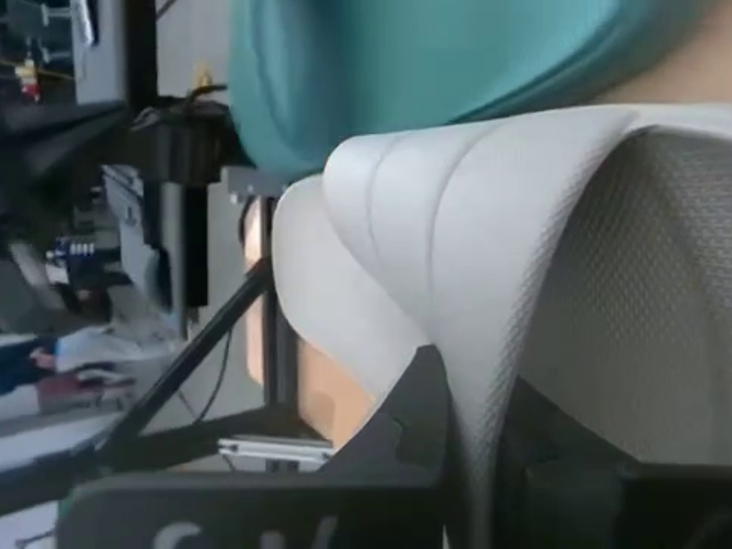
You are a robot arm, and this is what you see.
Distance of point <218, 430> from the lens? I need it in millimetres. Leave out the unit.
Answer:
639
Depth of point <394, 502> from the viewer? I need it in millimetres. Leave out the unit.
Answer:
35
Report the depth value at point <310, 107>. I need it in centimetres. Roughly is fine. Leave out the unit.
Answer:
21
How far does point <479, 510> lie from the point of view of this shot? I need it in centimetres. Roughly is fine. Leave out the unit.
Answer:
8
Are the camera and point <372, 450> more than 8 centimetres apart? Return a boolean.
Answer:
False
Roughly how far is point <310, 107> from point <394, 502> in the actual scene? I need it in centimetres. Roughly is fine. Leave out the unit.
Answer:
20
